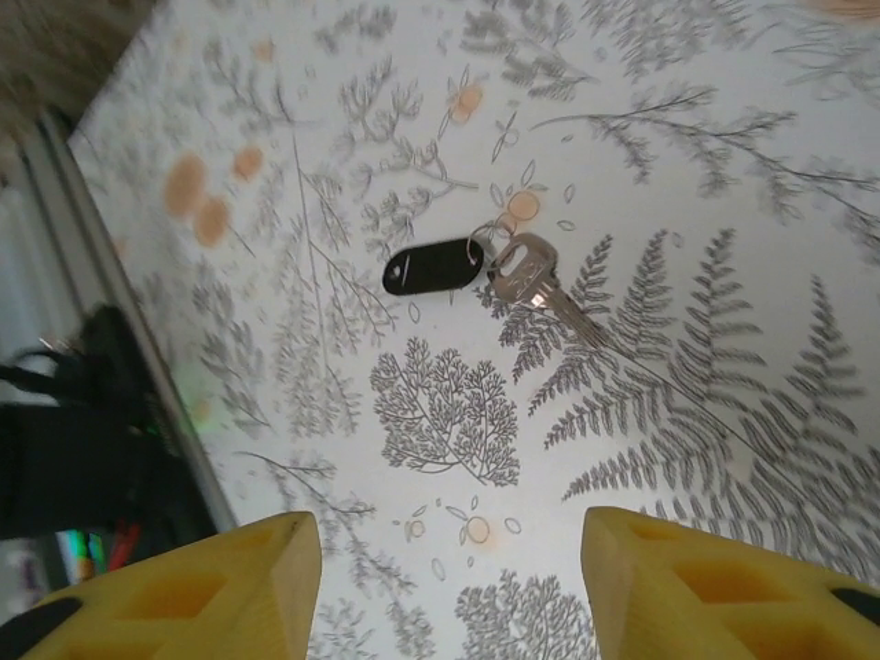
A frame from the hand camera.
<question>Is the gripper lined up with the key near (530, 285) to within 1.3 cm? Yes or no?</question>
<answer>no</answer>
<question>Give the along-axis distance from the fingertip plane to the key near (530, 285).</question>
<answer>116 mm</answer>
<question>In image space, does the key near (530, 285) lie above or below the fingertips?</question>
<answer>above</answer>
